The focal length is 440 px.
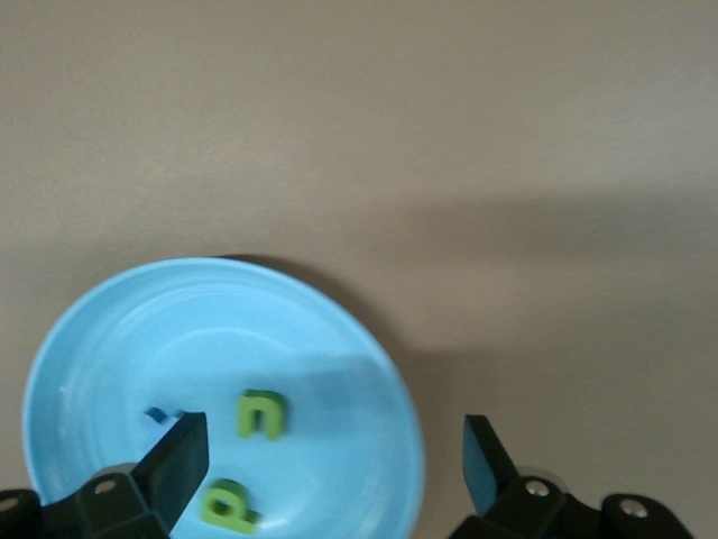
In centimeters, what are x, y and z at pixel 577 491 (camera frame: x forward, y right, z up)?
(22.3, 11.1, -11.2)

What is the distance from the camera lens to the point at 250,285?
0.686ft

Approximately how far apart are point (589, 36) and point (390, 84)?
3.52 inches

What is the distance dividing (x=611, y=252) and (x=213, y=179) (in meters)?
0.20

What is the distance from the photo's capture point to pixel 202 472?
14.7 cm

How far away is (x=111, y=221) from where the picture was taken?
22.3 centimetres

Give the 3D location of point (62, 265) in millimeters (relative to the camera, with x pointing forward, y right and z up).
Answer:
(230, -160, 5)

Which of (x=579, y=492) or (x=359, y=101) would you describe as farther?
(x=579, y=492)

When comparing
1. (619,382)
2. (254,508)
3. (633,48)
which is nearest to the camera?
(633,48)

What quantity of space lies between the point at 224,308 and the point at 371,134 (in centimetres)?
11.2

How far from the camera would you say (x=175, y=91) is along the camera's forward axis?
21.0 cm

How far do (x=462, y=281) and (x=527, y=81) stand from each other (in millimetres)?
96

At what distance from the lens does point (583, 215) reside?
0.20 meters

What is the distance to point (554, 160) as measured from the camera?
0.20m

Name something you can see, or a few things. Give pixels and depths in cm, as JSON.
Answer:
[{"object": "blue plate", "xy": [101, 337], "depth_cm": 22.2}]

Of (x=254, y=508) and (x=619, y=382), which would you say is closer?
(x=619, y=382)

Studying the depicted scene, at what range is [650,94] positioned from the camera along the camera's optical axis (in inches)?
7.55

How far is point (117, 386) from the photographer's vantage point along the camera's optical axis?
231 millimetres
